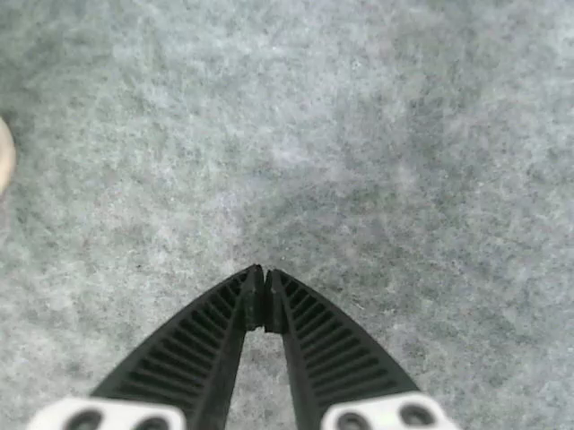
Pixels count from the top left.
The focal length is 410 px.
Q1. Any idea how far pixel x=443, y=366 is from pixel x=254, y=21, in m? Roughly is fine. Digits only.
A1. 0.14

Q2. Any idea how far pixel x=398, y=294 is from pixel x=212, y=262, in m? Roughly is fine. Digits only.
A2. 0.07

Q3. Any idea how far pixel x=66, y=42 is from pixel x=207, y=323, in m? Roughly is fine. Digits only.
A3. 0.10

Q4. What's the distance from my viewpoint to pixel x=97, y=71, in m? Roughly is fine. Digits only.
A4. 0.13

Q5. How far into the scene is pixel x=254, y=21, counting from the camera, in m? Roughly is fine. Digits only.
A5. 0.13

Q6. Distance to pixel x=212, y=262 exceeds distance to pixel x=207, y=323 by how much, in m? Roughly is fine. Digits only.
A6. 0.04

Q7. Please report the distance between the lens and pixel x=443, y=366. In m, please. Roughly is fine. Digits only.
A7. 0.15

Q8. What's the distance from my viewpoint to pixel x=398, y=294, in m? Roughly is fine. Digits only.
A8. 0.14

